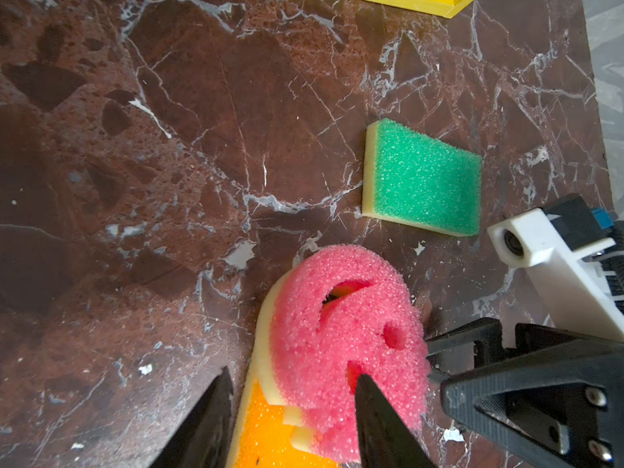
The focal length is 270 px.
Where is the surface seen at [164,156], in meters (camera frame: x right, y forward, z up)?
(-0.087, 0.154, 0.042)

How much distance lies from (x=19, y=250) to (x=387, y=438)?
172 mm

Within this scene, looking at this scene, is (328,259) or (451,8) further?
(451,8)

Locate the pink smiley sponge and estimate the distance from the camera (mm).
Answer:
(343, 350), 139 mm

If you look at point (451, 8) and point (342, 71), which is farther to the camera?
point (451, 8)

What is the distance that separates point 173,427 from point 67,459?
0.157 ft

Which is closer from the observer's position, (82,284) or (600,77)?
(82,284)

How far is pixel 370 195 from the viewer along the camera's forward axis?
0.695ft

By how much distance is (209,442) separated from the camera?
70mm

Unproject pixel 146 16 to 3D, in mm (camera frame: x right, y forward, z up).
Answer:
(-98, 154, 120)

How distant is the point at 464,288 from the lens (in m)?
0.274

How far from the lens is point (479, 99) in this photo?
303 millimetres

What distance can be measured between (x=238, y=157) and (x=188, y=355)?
117 mm

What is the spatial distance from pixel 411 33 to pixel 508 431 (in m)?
0.289

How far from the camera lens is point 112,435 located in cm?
13.5

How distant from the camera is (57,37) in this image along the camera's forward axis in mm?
133

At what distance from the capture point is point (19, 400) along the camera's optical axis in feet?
0.390

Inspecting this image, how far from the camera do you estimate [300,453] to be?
0.163 meters
